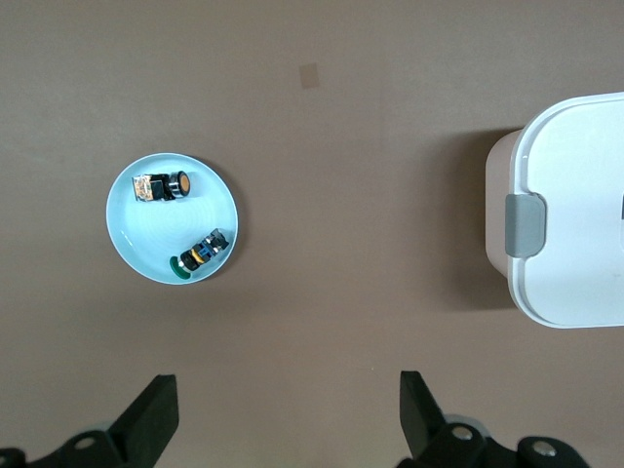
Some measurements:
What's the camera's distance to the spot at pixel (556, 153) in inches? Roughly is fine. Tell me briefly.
That's 14 inches.

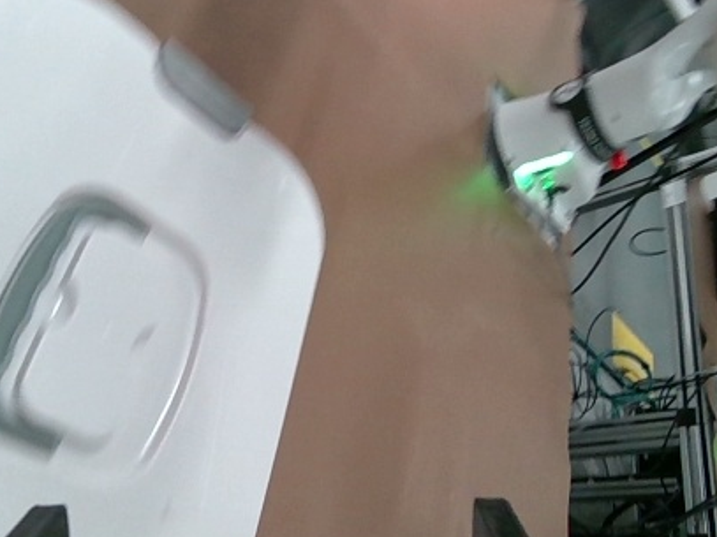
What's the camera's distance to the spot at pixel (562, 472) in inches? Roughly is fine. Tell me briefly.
That's 36 inches.

